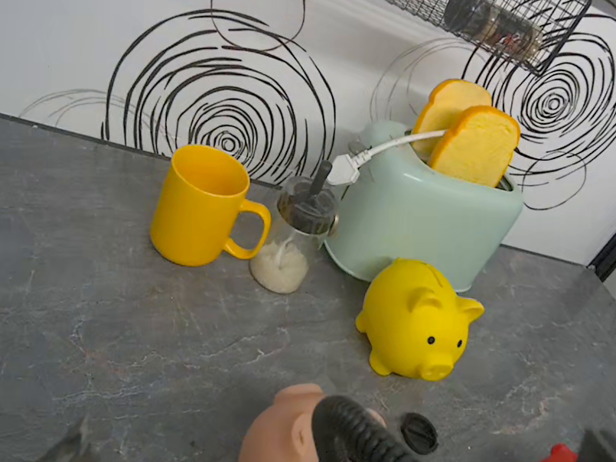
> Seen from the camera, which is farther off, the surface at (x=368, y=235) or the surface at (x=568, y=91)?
The surface at (x=568, y=91)
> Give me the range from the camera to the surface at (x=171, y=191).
50.7 cm
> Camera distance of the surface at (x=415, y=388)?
56.8 cm
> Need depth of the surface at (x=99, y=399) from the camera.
42.7 cm
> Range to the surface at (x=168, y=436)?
42.9 cm
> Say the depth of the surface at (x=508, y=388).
62.9 cm
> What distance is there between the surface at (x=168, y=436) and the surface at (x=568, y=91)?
70.4 cm
